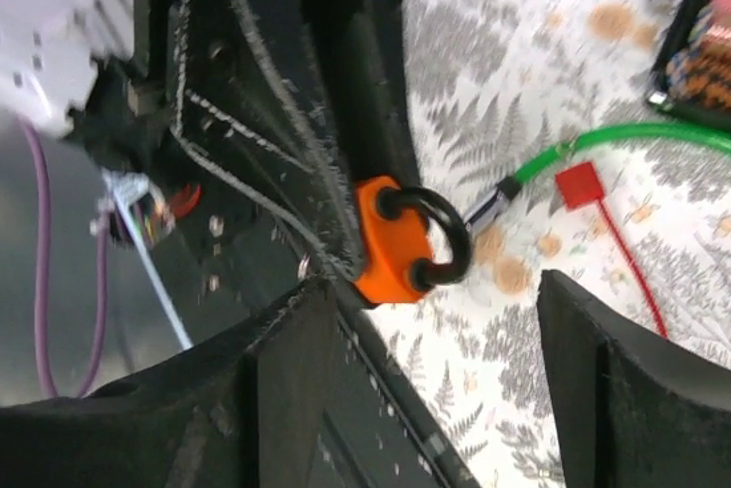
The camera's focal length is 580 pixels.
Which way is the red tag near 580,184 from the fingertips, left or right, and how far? right by 11.3 cm
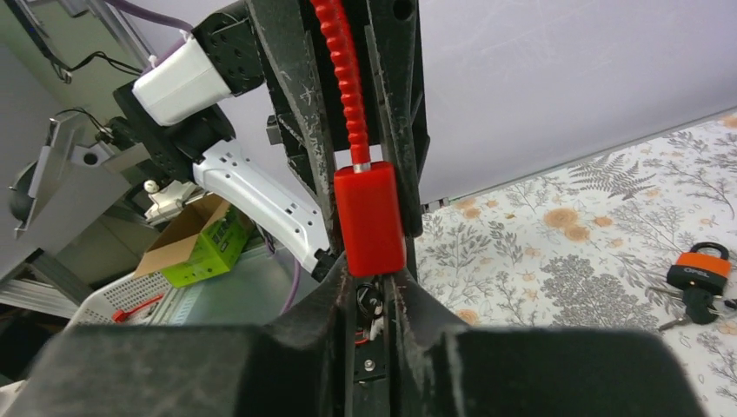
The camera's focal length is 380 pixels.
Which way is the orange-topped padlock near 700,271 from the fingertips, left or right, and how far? right by 33.7 cm
